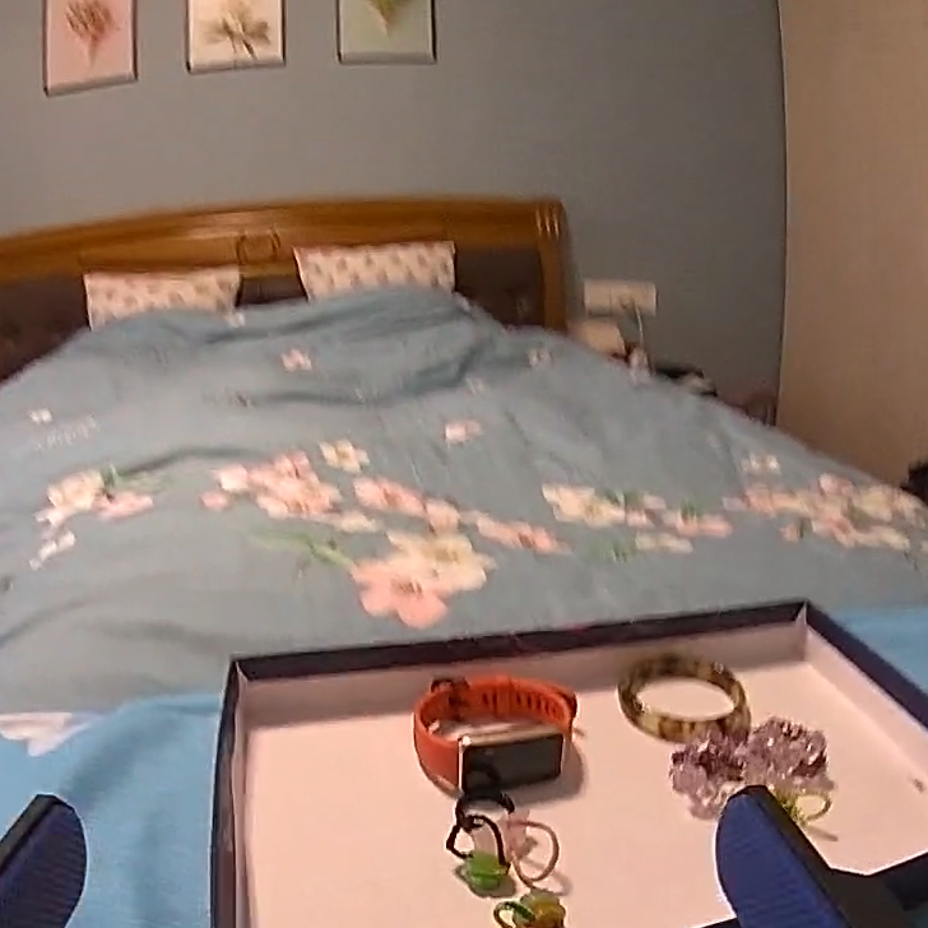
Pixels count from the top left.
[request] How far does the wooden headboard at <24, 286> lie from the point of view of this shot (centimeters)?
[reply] 202.5
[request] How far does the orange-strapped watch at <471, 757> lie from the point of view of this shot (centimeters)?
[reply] 29.3
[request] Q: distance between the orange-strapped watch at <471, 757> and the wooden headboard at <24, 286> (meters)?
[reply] 2.269
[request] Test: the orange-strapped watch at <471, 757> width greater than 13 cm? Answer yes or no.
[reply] No.
